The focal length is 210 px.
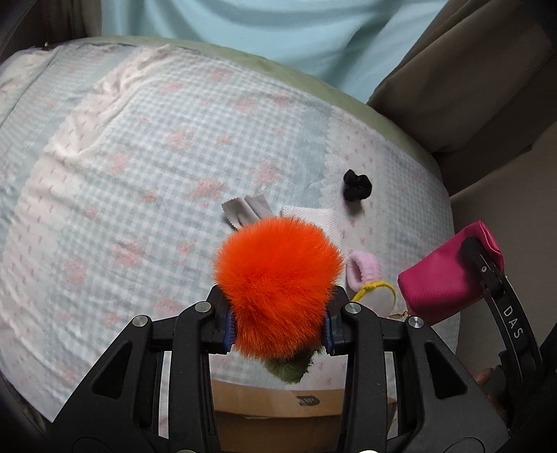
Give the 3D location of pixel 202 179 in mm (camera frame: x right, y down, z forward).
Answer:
(-123, -55, 329)

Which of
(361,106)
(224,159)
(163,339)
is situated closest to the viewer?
(163,339)

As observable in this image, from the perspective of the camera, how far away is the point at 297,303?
0.073 meters

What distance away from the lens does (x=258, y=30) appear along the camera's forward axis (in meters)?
0.569

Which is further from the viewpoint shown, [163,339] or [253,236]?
[253,236]

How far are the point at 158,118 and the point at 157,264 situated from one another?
0.879ft

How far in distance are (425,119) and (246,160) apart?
625 millimetres

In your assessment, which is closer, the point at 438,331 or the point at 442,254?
the point at 442,254

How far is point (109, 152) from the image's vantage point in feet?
0.923

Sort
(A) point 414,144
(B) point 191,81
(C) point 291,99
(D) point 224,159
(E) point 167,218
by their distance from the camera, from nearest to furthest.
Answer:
(E) point 167,218 < (D) point 224,159 < (B) point 191,81 < (C) point 291,99 < (A) point 414,144

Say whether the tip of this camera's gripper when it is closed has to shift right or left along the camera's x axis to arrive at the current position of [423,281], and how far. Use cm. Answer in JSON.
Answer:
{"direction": "right", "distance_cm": 11.6}

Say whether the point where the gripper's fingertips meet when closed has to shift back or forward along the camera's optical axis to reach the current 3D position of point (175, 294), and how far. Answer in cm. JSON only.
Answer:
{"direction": "forward", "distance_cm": 13.0}

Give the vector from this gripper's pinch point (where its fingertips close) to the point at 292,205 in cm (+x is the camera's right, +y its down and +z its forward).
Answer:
(2.4, -4.9, 24.1)

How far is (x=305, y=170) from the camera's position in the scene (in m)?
0.405

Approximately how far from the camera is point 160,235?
27.9cm

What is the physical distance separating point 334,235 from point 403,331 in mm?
316

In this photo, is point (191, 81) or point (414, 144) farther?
point (414, 144)

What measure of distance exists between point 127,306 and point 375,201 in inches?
19.87

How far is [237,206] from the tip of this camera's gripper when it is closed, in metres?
0.204

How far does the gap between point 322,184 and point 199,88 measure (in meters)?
0.335

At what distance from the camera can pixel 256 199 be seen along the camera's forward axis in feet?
1.129

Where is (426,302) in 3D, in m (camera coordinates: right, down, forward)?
(0.117, 0.071, 0.130)

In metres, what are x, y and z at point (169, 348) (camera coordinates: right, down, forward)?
(-0.042, 0.052, 0.062)

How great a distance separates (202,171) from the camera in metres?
0.333

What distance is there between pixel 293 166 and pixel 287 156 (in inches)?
0.96

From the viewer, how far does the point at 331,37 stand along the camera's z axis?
21.93 inches

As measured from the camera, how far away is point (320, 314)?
0.244ft
